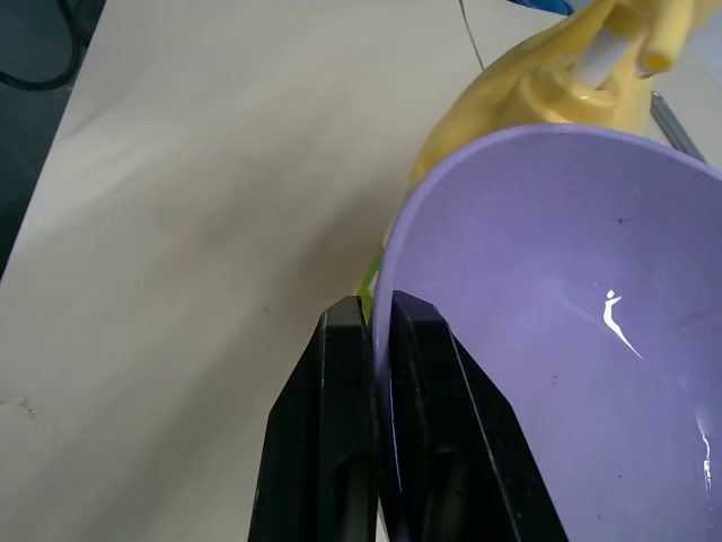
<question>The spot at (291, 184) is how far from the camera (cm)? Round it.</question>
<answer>28 centimetres</answer>
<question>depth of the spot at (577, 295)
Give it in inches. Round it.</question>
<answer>6 inches</answer>
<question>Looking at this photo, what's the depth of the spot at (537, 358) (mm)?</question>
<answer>138 millimetres</answer>
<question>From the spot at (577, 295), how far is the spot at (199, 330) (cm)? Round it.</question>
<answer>17 centimetres</answer>
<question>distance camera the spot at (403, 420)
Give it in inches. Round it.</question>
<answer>3 inches</answer>
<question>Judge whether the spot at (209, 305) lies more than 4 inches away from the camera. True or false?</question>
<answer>true</answer>
